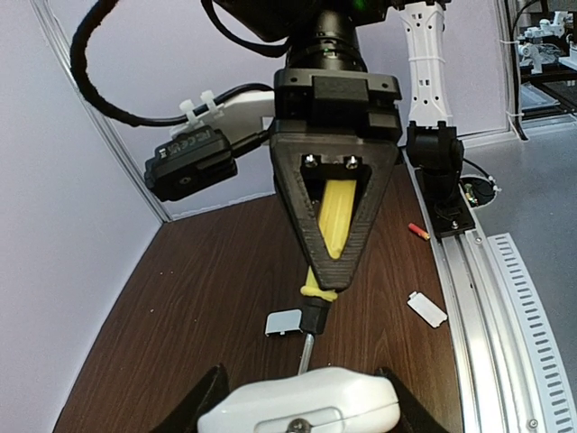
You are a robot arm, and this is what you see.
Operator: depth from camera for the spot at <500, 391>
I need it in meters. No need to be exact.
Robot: 0.24 meters.
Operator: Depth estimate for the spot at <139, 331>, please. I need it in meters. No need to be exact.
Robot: 0.53 meters.
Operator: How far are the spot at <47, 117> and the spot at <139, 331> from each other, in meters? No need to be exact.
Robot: 0.57 meters.
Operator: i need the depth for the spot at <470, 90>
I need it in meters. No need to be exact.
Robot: 0.55 meters.
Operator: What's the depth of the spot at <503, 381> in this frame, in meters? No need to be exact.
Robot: 0.25 meters.
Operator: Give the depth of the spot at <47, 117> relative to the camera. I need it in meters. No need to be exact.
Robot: 0.55 meters.
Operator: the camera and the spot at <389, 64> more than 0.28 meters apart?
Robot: Yes.
